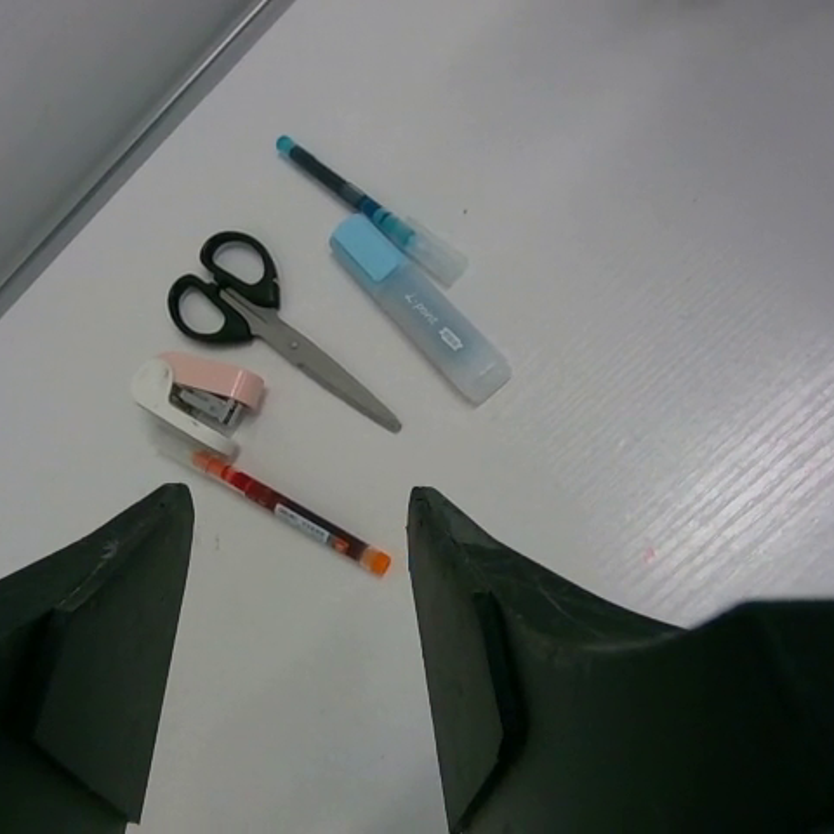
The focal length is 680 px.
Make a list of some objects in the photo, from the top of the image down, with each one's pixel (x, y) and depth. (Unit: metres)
1. blue pen: [412, 238]; 0.327 m
2. black-handled scissors: [251, 311]; 0.356 m
3. pink and white stapler: [204, 400]; 0.333 m
4. orange pen: [377, 562]; 0.290 m

